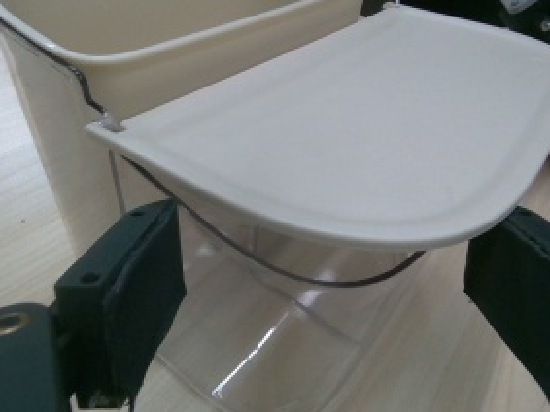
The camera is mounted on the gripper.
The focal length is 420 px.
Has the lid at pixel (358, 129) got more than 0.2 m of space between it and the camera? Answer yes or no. No
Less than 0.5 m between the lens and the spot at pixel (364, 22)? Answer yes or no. Yes
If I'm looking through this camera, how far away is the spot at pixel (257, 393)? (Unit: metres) Its depth is about 0.18 m.
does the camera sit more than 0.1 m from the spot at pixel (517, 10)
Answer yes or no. Yes
